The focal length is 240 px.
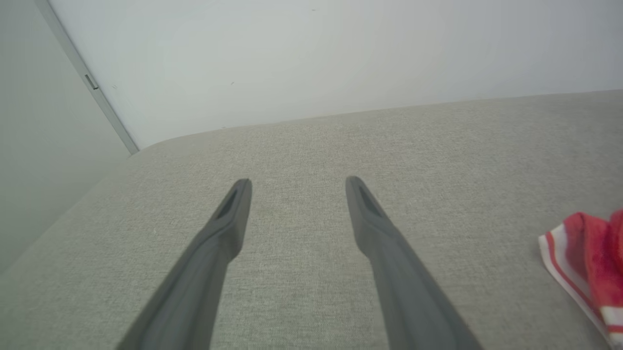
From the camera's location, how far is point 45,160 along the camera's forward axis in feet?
1.53

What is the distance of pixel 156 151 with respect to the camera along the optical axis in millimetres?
426

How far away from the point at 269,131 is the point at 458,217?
1.025ft

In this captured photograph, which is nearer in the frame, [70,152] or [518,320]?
[518,320]

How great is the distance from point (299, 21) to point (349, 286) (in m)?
0.51

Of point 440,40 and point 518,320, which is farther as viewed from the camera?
point 440,40

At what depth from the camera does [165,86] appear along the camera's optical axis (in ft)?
1.93

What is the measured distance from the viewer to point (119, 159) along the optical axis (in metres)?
0.64

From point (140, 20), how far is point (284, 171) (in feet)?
1.70

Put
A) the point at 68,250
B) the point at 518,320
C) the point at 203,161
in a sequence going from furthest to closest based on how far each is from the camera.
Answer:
the point at 203,161 → the point at 68,250 → the point at 518,320

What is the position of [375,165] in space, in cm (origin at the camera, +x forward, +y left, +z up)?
(26.9, -7.4, 0.3)

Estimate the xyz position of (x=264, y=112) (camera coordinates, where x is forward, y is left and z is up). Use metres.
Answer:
(0.616, 0.118, 0.144)

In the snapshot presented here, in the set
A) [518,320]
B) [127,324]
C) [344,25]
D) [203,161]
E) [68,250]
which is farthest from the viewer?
[344,25]

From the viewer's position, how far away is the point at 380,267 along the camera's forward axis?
69 mm

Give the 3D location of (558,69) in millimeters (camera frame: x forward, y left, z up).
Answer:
(507, -563, 225)

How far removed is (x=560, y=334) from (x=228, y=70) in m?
0.64

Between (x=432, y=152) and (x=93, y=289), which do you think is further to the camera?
(x=432, y=152)

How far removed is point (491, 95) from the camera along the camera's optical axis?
55.0cm

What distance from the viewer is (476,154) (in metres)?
0.26

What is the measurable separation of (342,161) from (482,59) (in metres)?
0.47

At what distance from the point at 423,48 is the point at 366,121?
26.5 cm

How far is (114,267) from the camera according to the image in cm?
21.3

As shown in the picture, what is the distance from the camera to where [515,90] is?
54.1 centimetres
